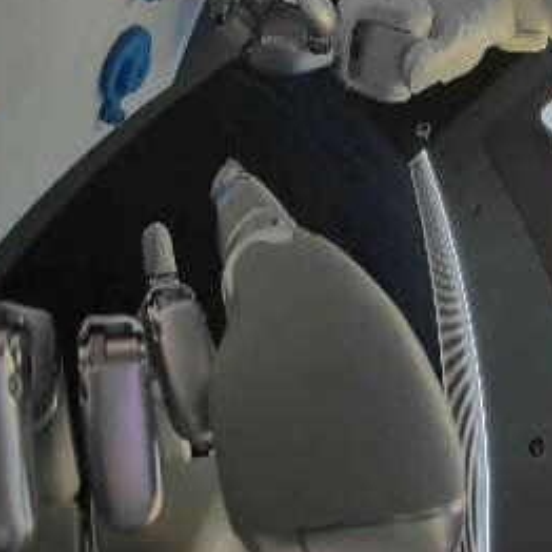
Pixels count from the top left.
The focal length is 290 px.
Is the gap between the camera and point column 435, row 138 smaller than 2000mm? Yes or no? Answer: No.
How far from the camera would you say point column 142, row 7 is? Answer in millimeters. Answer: 183mm.
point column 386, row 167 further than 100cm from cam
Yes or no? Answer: Yes.
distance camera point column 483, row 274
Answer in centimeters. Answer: 156.0cm.
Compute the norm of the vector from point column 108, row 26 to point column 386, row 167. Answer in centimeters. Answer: 222.0cm.
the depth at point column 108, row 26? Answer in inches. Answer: 6.3in.
